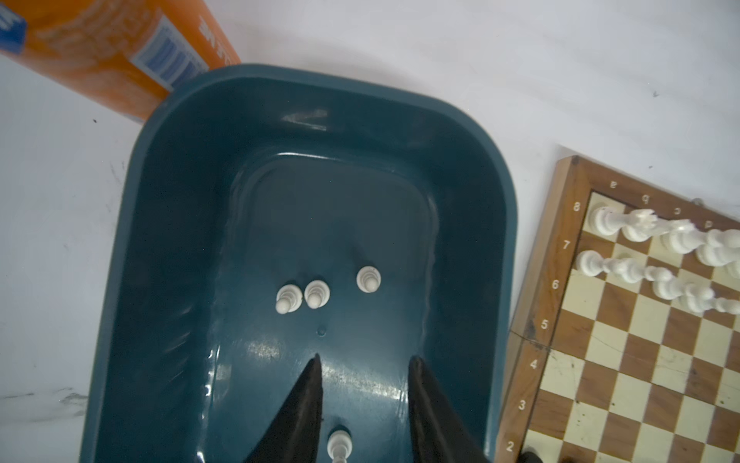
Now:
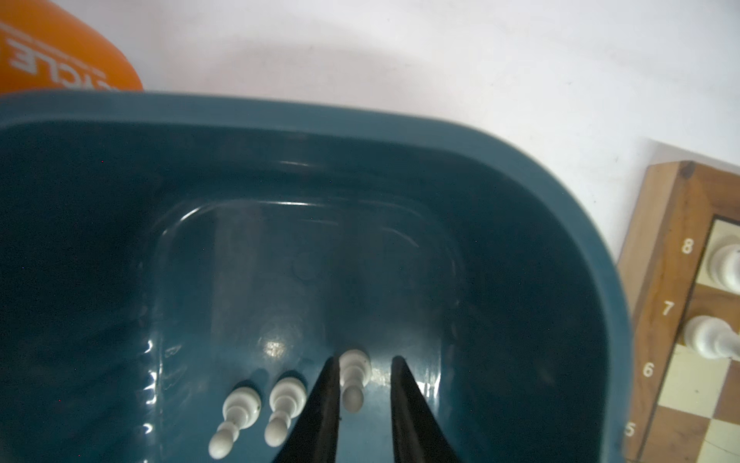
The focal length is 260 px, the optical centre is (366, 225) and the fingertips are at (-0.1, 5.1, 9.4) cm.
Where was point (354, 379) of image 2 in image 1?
[367, 282]
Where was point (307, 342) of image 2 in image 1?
[333, 258]
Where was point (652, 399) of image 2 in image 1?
[558, 304]
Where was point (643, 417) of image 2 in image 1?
[552, 316]
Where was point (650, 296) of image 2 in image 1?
[555, 236]
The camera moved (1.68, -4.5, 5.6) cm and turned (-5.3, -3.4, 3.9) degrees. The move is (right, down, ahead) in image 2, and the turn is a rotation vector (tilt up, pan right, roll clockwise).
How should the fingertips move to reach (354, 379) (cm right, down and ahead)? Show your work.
Same point in image 1: (367, 282)
Lens distortion: small
Without the rotation = (367, 282) rotated by (5.3, 3.4, -3.9) degrees = (385, 257)
Parallax in y = 257 - 379 = -122 px
Pixels from centre = 257 - 225 = 32 px
Depth = (focal length · move down - pixels from centre · move ahead) / parallax = (260 · (-4.5) - 32 · 5.6) / (-122) = (-1170 - 179.2) / (-122) = -1349.2 / (-122) = 11.1 cm
Right of the camera ≈ -0.6 cm
Down from the camera ≈ 6.2 cm
From the fingertips = (right, down, depth) - fingertips = (-0.6, 6.2, 11.1) - (-0.1, 5.1, 9.4) = (-0.5, 1.1, 1.7) cm
Between the fingers? maybe
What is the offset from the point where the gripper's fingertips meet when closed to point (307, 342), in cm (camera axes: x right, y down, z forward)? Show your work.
Same point in image 1: (333, 258)
Lens distortion: small
Without the rotation = (333, 258) rotated by (5.3, 3.4, -3.9) degrees = (350, 235)
Parallax in y = 235 - 342 = -107 px
Pixels from centre = 235 - 225 = 10 px
Depth = (focal length · move down - pixels from centre · move ahead) / parallax = (260 · (-4.5) - 10 · 5.6) / (-107) = (-1170 - 56) / (-107) = -1226 / (-107) = 11.5 cm
Right of the camera ≈ -2.6 cm
Down from the camera ≈ 4.9 cm
From the fingertips = (right, down, depth) - fingertips = (-2.6, 4.9, 11.5) - (-0.1, 5.1, 9.4) = (-2.5, -0.2, 2.1) cm
Between the fingers? no
